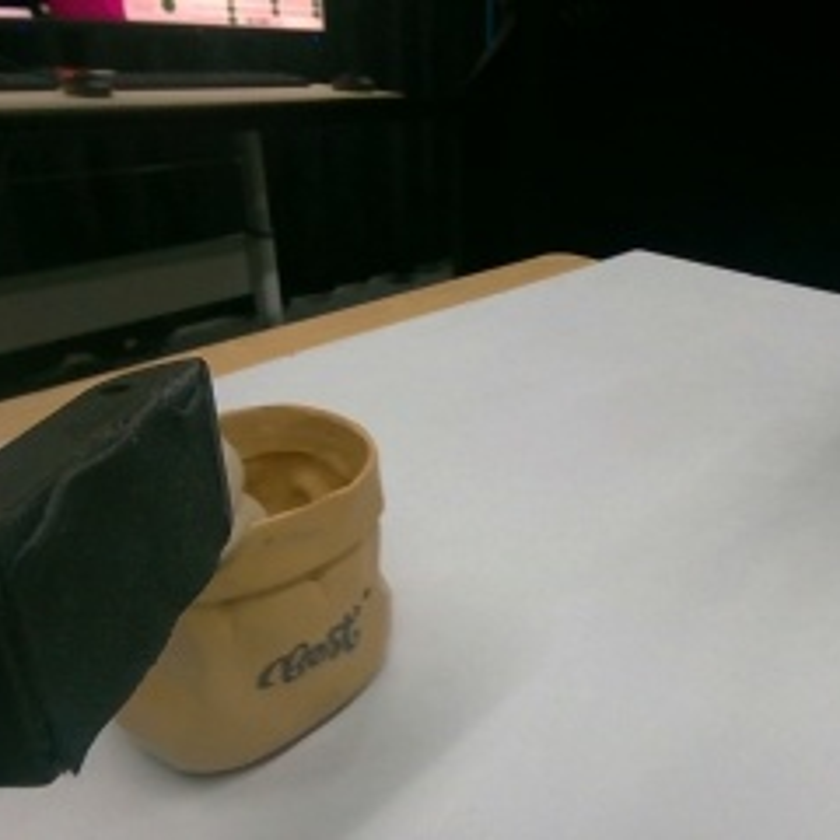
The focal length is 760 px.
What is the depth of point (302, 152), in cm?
237.4
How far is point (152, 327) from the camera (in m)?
2.21
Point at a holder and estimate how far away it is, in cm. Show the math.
Location: (271, 596)
Opposite edges: (223, 771), (344, 417)
Size in pixels = sqrt((344 - 223)**2 + (771 - 417)**2) = 374 px
Physical size ~ 10.5 cm
Depth = focal length * physical size / size in pixels = 760 * 10.5 / 374 = 21.3 cm
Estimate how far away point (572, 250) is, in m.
1.54
